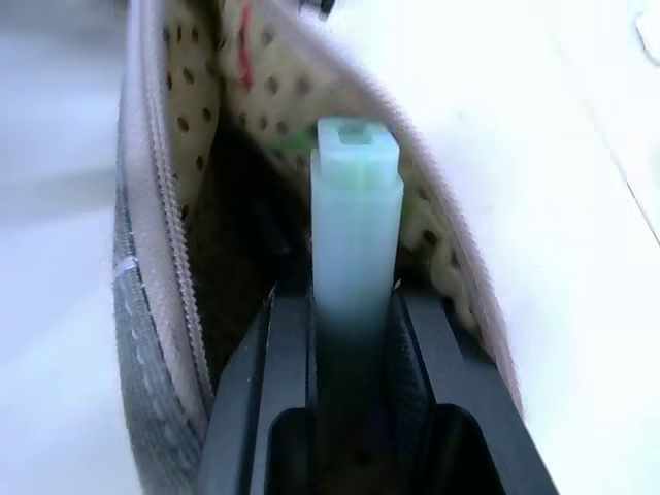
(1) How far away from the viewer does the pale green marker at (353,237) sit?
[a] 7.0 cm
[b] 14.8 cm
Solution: a
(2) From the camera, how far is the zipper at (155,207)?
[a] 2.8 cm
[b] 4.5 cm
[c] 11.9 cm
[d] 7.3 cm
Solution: d
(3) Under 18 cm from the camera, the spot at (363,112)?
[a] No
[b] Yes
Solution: b
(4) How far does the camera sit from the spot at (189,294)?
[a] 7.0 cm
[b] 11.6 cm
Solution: a
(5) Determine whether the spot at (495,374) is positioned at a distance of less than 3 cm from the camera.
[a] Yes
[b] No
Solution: b
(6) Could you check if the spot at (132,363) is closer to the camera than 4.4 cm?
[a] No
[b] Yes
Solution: a
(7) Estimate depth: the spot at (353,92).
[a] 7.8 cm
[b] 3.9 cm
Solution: a
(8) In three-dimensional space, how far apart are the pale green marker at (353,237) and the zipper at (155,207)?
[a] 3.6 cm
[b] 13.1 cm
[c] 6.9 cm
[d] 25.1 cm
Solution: a
